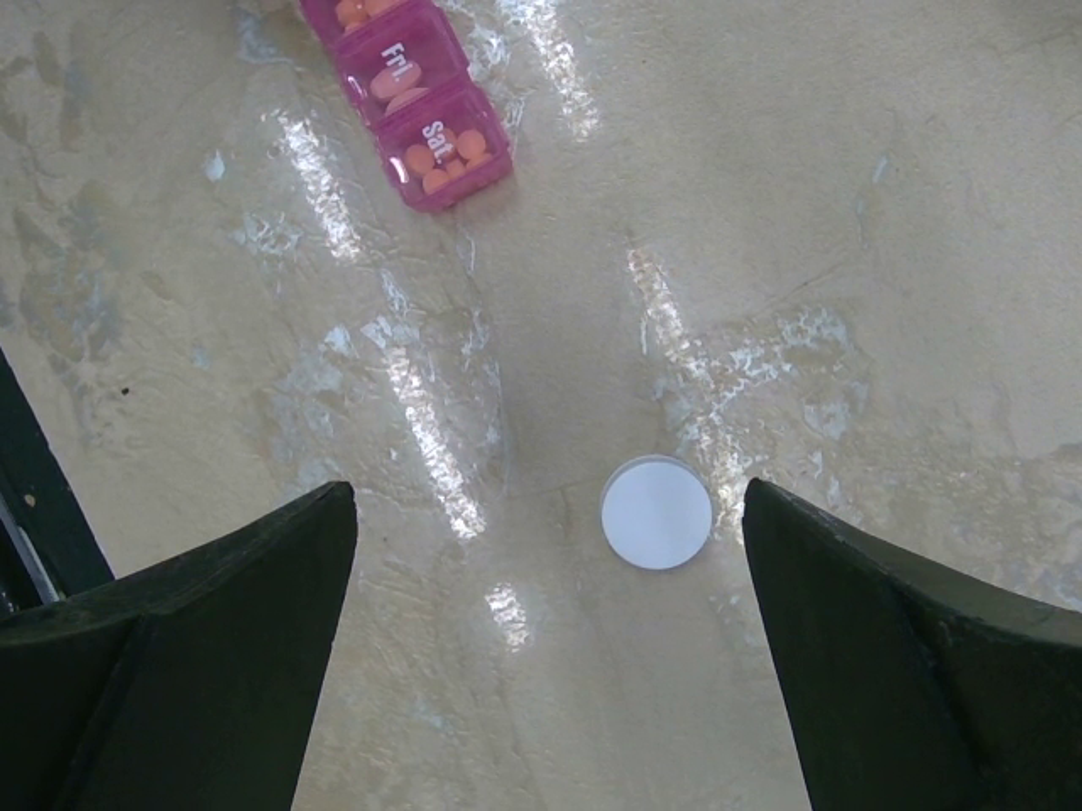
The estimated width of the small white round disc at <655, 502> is 4 centimeters.
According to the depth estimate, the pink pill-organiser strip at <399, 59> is 21 centimeters from the camera.
